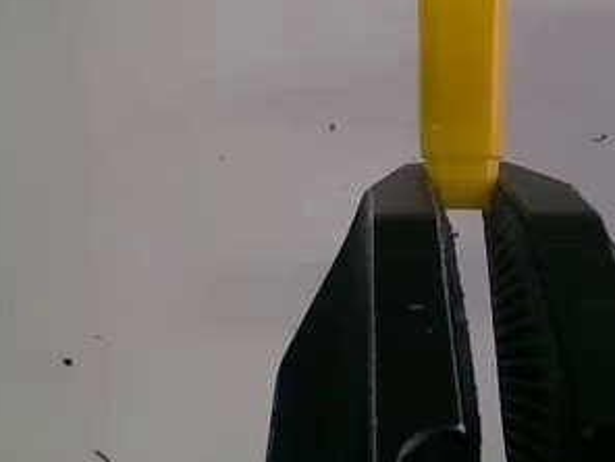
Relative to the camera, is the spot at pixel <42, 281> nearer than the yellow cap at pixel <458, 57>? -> No.
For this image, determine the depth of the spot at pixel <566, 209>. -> 8.0 cm.
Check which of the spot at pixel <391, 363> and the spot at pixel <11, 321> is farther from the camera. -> The spot at pixel <11, 321>.
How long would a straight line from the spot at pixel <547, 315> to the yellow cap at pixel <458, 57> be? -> 3.8 cm.
